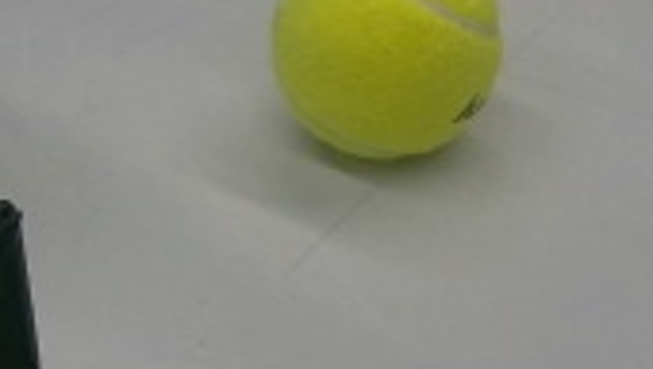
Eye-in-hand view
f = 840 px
Q: What's the camera depth reading for the surface at 247,55 in inches?
A: 12.1 in
Q: What's the camera depth reading for the surface at 393,44 in inches?
A: 8.4 in
Q: What's the camera depth reading for the surface at 585,332 in inches?
A: 7.8 in
Q: What's the camera depth reading for the surface at 224,286 in inches?
A: 8.2 in
